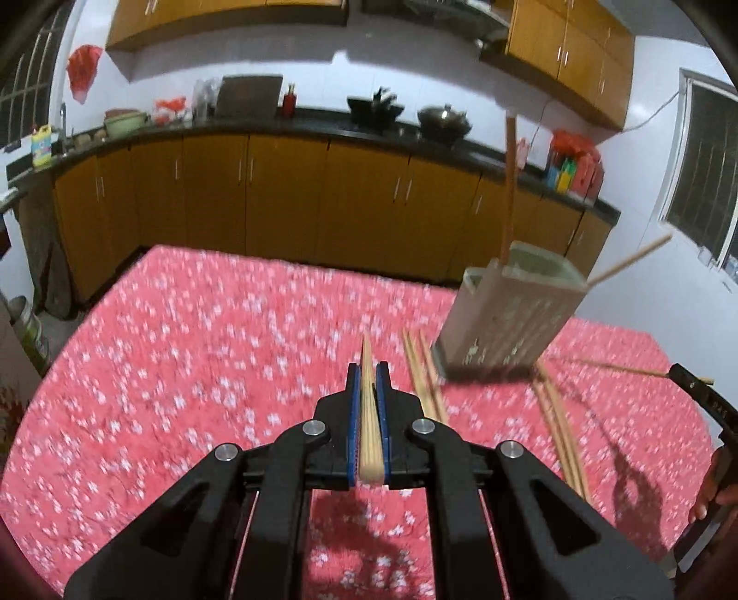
Find the real distance, not the image one, between the surface at [393, 339] and the red floral tablecloth seen at [208, 369].
Answer:
The distance of the surface at [393, 339] from the red floral tablecloth seen at [208, 369] is about 8.1 inches.
Is the distance from the camera to the surface at [393, 339] greater than the distance to the surface at [531, 290]? (Y/N)
Answer:
Y
What's the distance from my viewpoint to the red floral tablecloth seen at [208, 369]?
Answer:
The red floral tablecloth seen at [208, 369] appears at a camera distance of 9.3 inches.
Compute the depth difference, the surface at [341, 214] minus the surface at [475, 321].
Answer:
The surface at [341, 214] is more remote from the camera than the surface at [475, 321] by 43.1 inches.
What is the distance between the surface at [531, 290] and the surface at [417, 418], measured point to point?
Answer:
The surface at [417, 418] lies at a distance from the surface at [531, 290] of about 7.5 inches.
